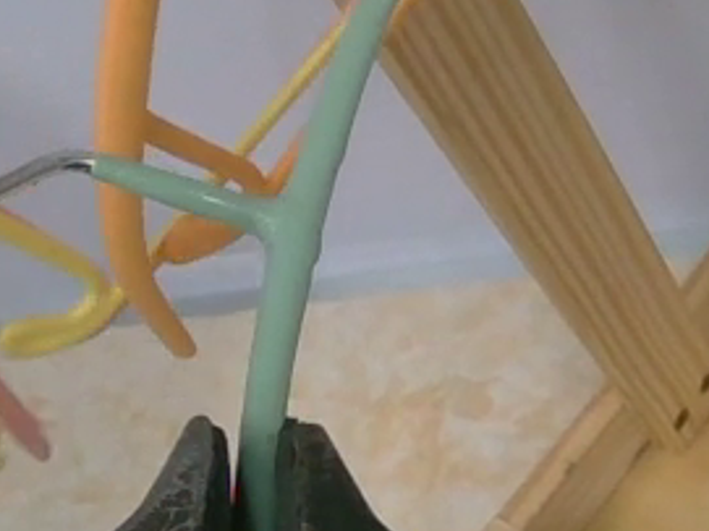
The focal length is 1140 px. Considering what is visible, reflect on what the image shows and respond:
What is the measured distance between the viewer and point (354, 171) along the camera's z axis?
67.8cm

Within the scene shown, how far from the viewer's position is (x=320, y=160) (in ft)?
0.503

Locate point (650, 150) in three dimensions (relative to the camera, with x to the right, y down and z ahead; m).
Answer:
(0.160, -0.062, 0.625)

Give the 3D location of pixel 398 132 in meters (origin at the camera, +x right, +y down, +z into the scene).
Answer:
(0.024, -0.075, 0.646)

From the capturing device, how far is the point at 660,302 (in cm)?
49.8

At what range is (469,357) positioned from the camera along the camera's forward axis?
66.1 cm

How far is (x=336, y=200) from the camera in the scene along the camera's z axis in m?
0.700

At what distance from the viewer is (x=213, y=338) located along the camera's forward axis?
2.506 ft

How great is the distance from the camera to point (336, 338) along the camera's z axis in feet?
2.342

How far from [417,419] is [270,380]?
51.8 centimetres

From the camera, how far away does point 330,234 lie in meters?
0.728

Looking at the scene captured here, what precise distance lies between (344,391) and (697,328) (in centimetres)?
23.2

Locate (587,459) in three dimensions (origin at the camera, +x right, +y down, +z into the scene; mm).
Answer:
(108, 91, 535)

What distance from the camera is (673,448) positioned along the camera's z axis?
55.6cm

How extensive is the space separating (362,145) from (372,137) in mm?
10
